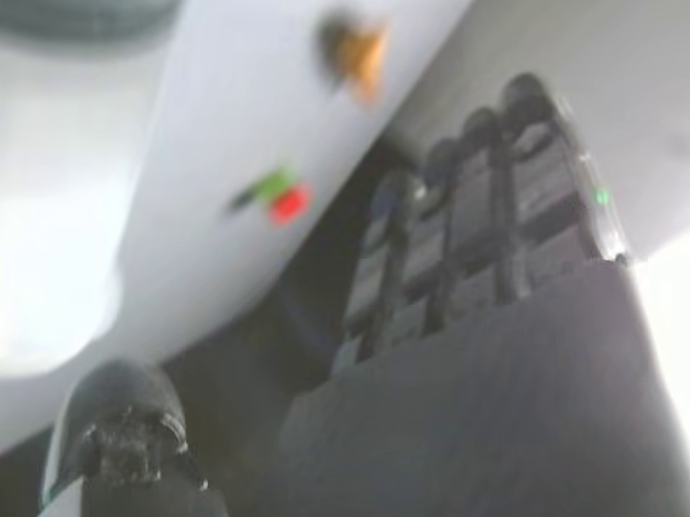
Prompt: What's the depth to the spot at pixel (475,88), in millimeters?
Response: 489 millimeters.

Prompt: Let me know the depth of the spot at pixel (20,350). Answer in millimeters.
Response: 233 millimeters.

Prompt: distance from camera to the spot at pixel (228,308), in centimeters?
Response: 68.9 centimeters.

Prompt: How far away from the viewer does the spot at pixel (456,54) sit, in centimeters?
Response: 48.0 centimeters.

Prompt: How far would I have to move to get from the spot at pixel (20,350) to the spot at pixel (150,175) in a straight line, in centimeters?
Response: 10.6 centimeters.

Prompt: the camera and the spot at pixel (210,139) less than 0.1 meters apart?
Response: No.

